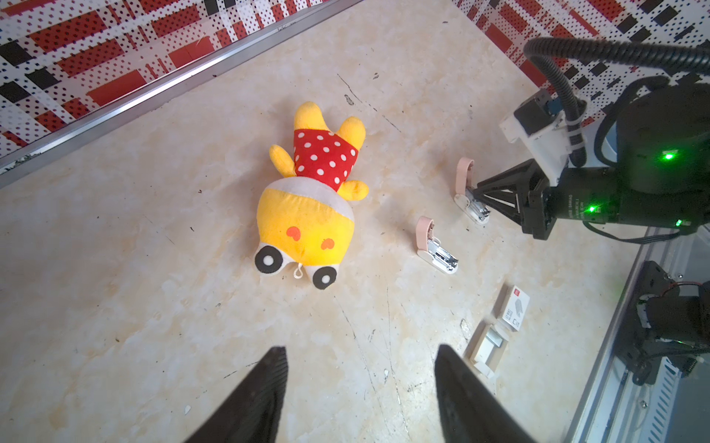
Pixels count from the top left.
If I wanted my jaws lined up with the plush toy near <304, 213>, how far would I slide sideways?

That's 5.7 cm to the left.

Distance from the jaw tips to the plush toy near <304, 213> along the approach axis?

Roughly 18.4 cm.

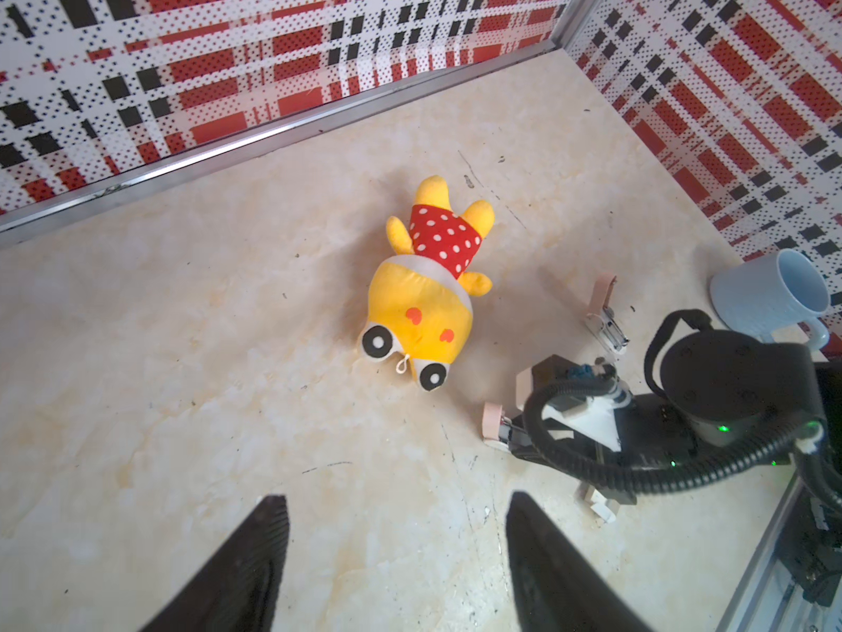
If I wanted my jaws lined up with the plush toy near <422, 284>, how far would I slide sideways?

That's 2.9 cm to the right.

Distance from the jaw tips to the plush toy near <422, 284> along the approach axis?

Roughly 25.6 cm.

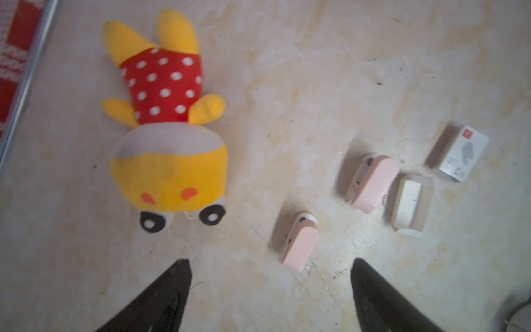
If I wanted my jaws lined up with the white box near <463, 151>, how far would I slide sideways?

That's 22.1 cm to the right.

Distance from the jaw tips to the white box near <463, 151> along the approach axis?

Roughly 13.1 cm.

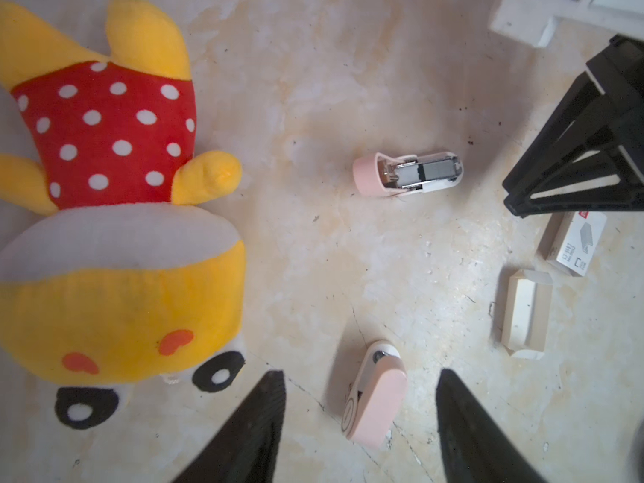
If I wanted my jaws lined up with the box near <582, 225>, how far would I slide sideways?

That's 19.1 cm to the right.

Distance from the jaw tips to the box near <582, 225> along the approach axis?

Roughly 15.5 cm.

